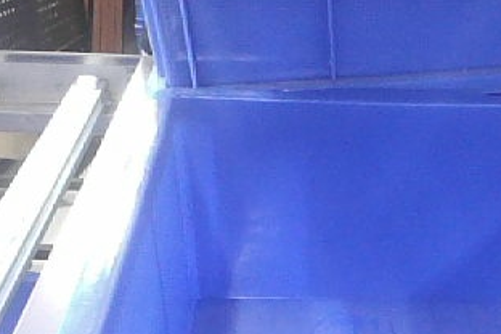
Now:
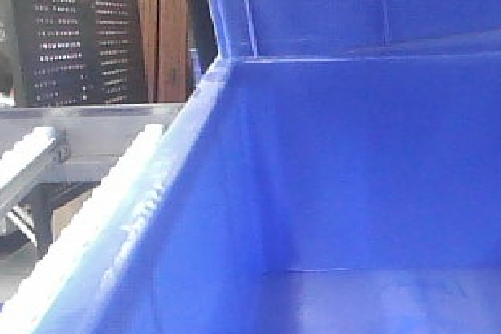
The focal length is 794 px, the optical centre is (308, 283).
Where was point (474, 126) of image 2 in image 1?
[416, 171]
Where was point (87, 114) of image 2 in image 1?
[14, 60]
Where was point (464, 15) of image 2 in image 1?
[414, 55]
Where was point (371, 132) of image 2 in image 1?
[312, 171]
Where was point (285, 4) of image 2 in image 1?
[227, 31]
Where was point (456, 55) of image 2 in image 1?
[403, 102]
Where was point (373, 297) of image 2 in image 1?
out of view
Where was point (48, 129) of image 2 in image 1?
out of view
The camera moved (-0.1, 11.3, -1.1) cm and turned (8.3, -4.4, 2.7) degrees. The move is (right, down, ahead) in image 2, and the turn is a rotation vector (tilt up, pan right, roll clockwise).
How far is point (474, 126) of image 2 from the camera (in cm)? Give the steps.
Same point in image 1: (416, 171)
Lens distortion: small
With the camera's turn undone = (416, 171) rotated by (-8.3, 4.4, -2.7) degrees = (475, 280)
Shift in y = 280 − 126 = 154 px
Pixels from centre = 280 − 283 = -3 px
Depth = (focal length × move down − pixels from centre × move ahead) / shift = (794 × 11.3 − (-3) × (-1.1)) / 154 = (8972.2 − 3.3) / 154 = 8968.9 / 154 = 58.2 cm
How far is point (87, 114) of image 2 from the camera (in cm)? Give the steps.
Same point in image 1: (14, 60)
Lens distortion: small
With the camera's turn undone = (14, 60) rotated by (-8.3, 4.4, -2.7) degrees = (82, 196)
Shift in y = 196 − 114 = 82 px
Pixels from centre = 196 − 283 = -87 px
Depth = (focal length × move down − pixels from centre × move ahead) / shift = (794 × 11.3 − (-87) × (-1.1)) / 82 = (8972.2 − 95.7) / 82 = 8876.5 / 82 = 108.2 cm
